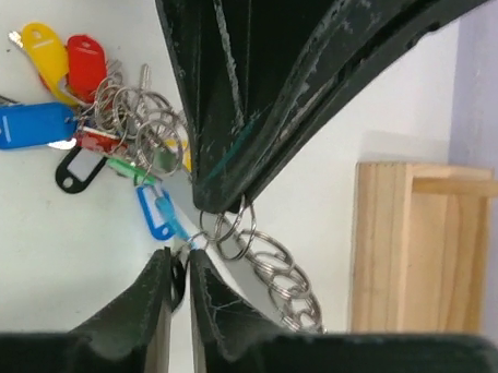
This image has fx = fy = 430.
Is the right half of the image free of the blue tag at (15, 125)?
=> yes
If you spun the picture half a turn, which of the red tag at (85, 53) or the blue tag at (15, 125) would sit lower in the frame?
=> the red tag
